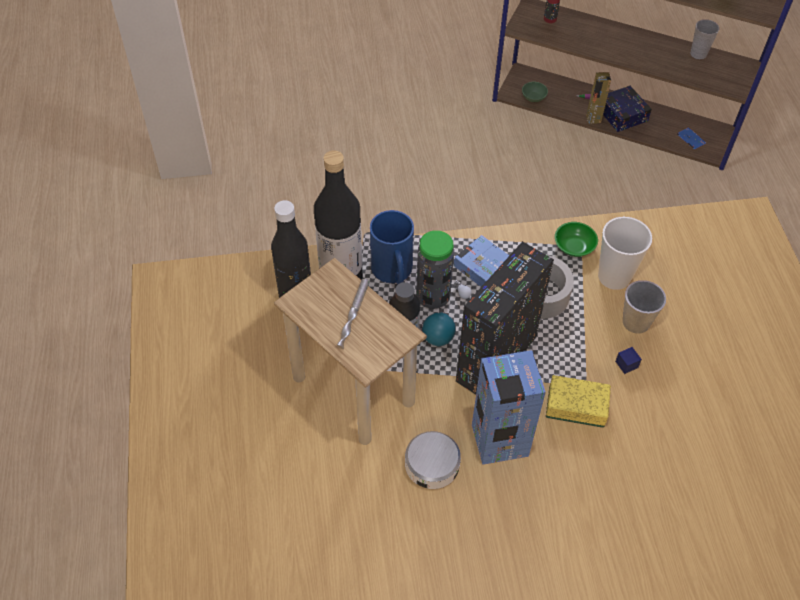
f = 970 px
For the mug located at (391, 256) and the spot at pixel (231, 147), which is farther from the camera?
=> the spot at pixel (231, 147)
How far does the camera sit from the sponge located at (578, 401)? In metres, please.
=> roughly 1.5 m
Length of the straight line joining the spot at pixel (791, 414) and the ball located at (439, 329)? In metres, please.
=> roughly 0.6 m
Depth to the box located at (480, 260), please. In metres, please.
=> roughly 1.7 m
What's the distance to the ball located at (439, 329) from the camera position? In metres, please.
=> roughly 1.6 m
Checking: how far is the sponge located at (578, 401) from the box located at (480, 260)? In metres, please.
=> roughly 0.3 m
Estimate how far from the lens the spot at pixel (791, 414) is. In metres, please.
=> roughly 1.6 m
